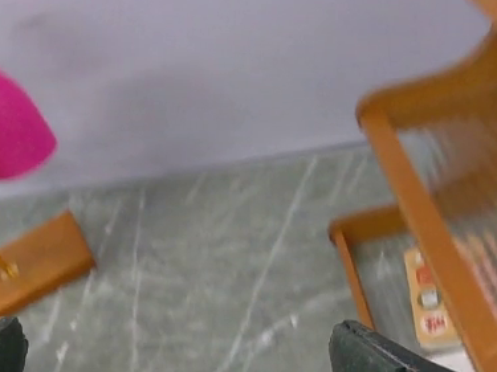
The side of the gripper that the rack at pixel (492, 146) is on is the right.
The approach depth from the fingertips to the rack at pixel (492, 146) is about 0.268 metres.
